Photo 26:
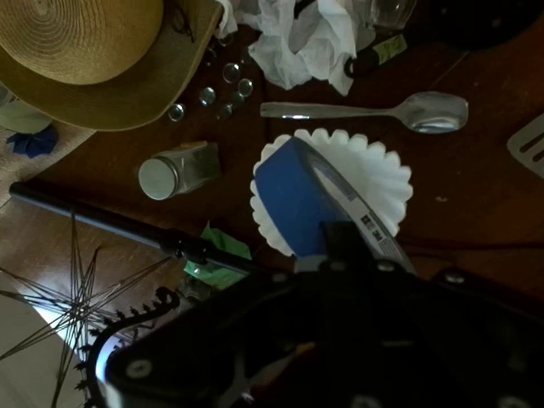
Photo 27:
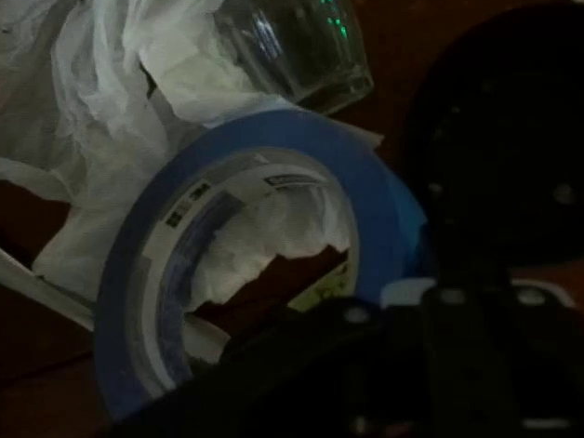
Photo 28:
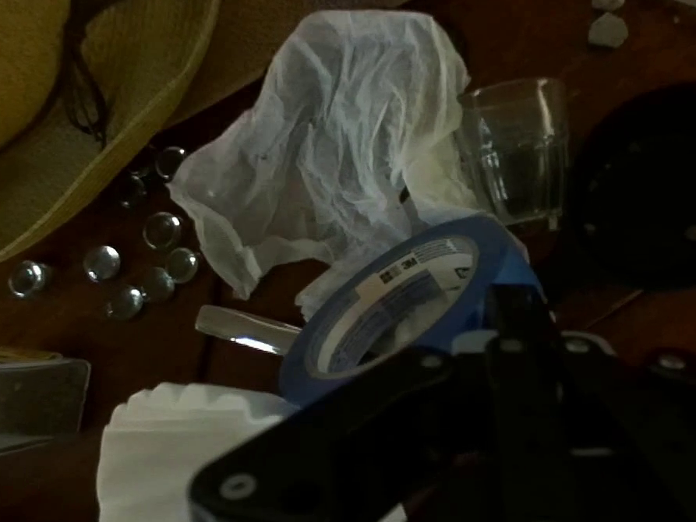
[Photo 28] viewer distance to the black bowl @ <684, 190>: 24 centimeters
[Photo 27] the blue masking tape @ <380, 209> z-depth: 17 centimeters
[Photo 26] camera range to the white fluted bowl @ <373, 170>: 42 centimeters
